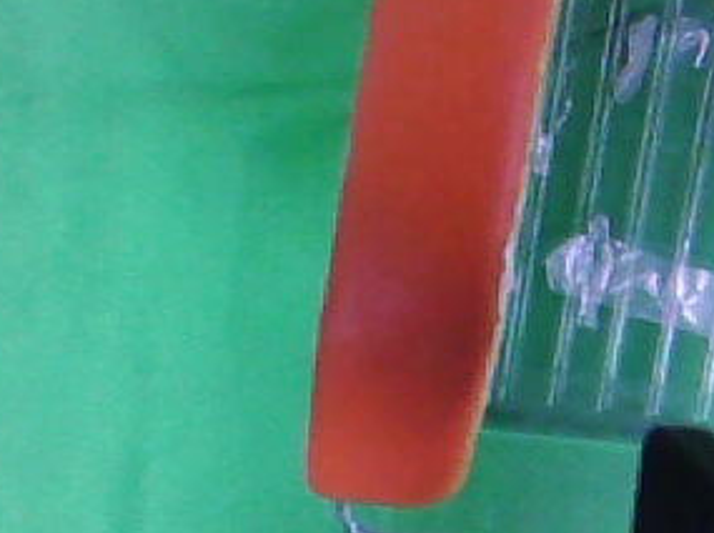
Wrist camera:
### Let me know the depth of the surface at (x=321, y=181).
0.272 m.

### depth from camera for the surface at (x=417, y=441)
0.155 m.

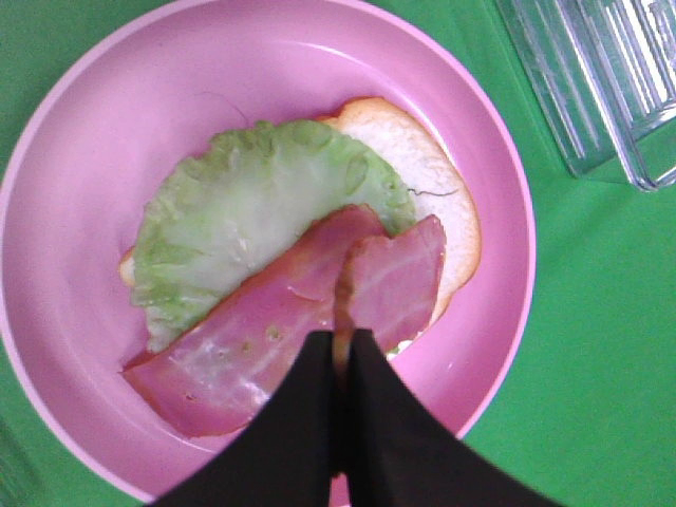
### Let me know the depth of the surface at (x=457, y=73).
0.212 m.

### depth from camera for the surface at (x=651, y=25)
0.275 m.

